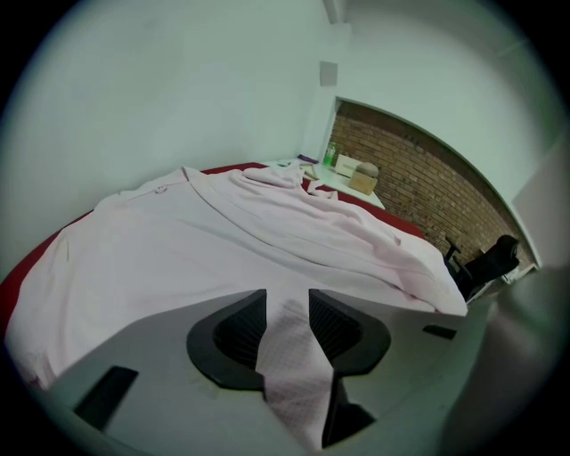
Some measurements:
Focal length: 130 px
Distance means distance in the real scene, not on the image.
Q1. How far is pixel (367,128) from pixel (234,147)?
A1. 128.5 cm

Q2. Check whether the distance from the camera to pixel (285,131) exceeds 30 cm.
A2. yes

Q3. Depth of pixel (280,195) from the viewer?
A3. 30.7 cm

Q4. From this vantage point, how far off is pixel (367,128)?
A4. 101.6 cm

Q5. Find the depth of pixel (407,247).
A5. 24.8 cm

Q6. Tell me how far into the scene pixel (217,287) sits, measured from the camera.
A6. 10.5 cm

